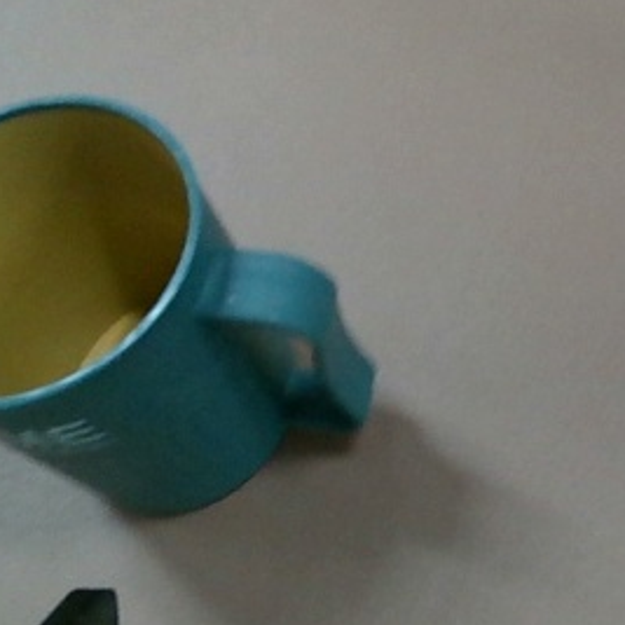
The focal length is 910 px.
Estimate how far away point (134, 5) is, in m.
0.372
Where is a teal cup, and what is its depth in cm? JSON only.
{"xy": [55, 291], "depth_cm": 26.3}
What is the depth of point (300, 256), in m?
0.304
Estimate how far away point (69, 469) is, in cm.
22.3
